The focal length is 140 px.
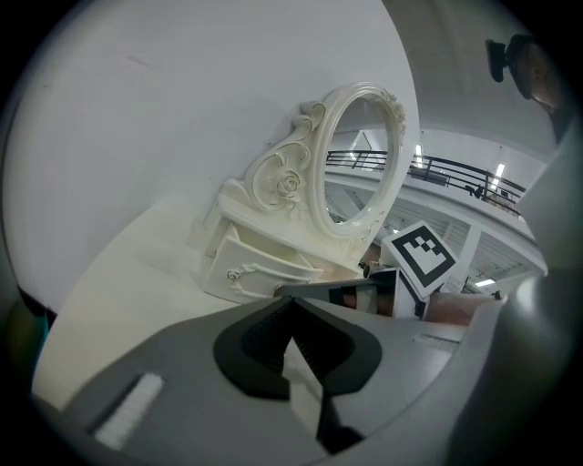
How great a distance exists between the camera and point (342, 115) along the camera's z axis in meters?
0.412

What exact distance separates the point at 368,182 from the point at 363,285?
4.025m

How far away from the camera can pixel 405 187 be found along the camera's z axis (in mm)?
2517

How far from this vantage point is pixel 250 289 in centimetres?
15.4

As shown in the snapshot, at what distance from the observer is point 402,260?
10.1 centimetres

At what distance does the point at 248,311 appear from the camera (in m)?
0.080

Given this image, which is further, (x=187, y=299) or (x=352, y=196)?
(x=352, y=196)

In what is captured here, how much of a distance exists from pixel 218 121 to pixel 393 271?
1.269 feet

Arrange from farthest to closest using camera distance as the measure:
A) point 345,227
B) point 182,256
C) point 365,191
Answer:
point 365,191 → point 345,227 → point 182,256

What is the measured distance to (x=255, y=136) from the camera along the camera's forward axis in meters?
0.280

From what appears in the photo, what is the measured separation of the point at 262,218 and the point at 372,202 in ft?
1.908

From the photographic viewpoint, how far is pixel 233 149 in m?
0.269

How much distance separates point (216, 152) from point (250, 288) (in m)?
0.286

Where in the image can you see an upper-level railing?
[455,167]

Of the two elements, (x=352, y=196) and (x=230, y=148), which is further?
(x=352, y=196)

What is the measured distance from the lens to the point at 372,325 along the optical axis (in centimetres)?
6.1

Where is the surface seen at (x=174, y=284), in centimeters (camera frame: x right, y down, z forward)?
(-13.1, 5.9, 12.1)

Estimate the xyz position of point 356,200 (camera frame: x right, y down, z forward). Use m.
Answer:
(2.166, -1.050, 4.216)
